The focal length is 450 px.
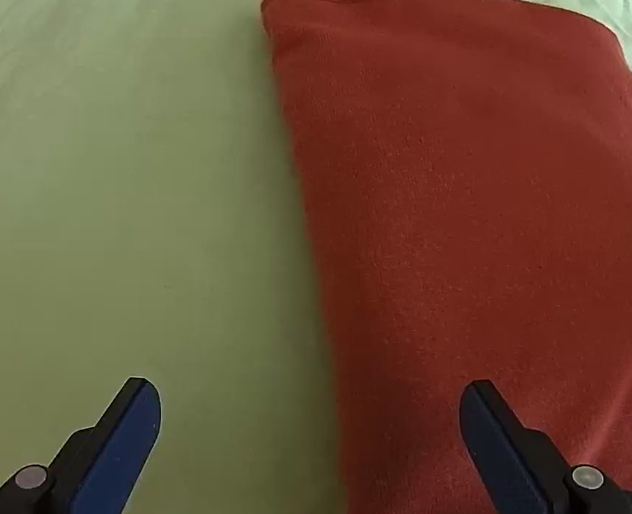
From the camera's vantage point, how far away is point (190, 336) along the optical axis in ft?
0.59

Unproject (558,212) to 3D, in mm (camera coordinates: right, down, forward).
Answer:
(99, -18, 168)

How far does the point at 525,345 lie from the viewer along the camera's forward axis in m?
0.15

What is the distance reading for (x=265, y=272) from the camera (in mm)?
194

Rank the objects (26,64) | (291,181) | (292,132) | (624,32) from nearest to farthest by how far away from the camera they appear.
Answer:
(292,132), (291,181), (26,64), (624,32)

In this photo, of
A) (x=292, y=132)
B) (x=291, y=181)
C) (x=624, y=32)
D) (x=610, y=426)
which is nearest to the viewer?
(x=610, y=426)

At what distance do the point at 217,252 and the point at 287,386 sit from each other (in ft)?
0.22

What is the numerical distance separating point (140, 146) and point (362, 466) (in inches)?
7.21

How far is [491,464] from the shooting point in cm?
9.2

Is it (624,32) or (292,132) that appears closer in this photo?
(292,132)

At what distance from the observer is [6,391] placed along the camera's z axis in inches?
6.50

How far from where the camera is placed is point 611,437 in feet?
0.46

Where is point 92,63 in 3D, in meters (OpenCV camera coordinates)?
(-0.139, -0.121, 0.241)

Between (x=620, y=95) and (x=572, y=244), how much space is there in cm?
10.9

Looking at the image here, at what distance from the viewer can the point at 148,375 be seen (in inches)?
6.85

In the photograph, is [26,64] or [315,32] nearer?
[315,32]

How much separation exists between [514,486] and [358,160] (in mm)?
127

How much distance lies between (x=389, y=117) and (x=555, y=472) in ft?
0.48

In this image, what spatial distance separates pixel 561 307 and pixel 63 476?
16.6 centimetres

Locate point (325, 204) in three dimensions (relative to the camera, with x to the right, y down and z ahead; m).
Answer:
(0.004, -0.020, 0.169)

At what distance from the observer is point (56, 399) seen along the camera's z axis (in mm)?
167

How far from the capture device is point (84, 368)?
17.3 centimetres
